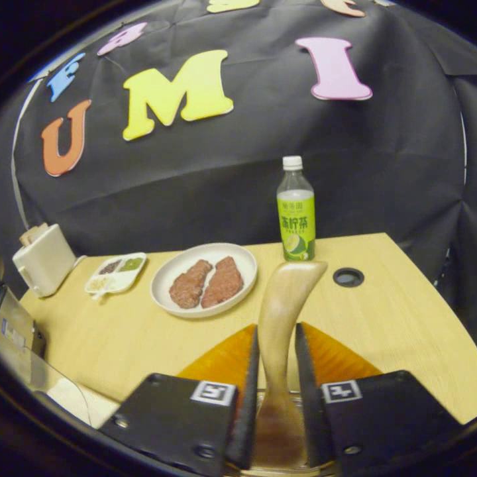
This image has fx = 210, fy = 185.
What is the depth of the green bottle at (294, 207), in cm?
35.6
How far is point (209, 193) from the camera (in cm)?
59.4
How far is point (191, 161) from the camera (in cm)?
54.7
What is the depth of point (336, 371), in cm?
8.0
